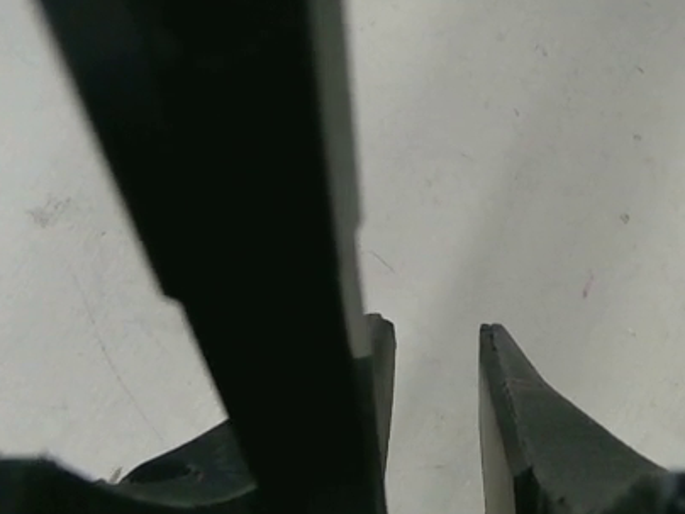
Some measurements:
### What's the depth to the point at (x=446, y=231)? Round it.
around 0.36m

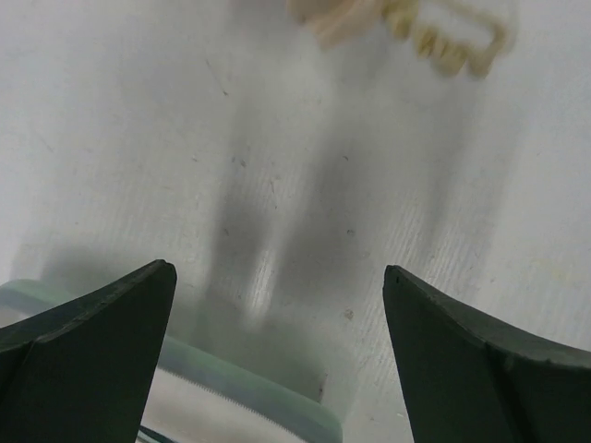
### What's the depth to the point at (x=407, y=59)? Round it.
around 0.20m

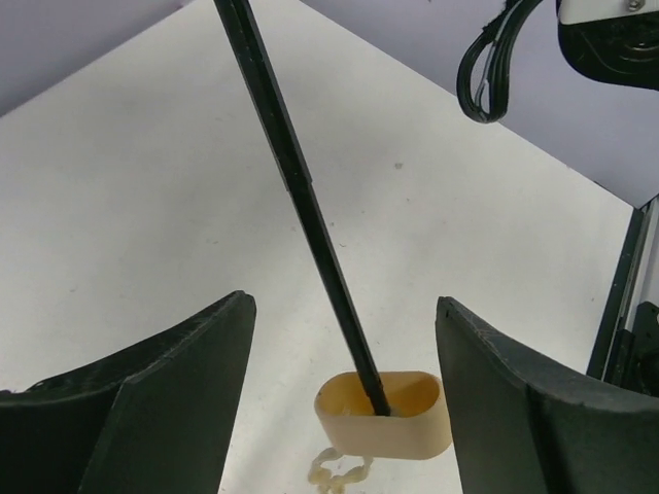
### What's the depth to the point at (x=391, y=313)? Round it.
around 0.48m

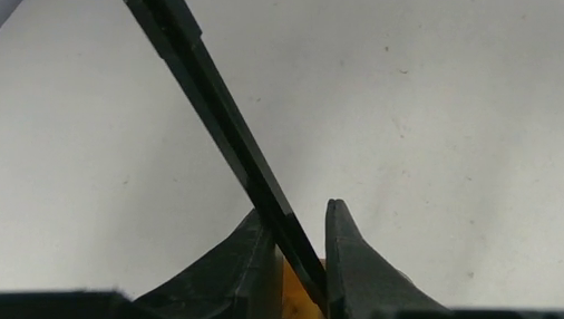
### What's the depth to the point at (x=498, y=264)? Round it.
around 0.37m

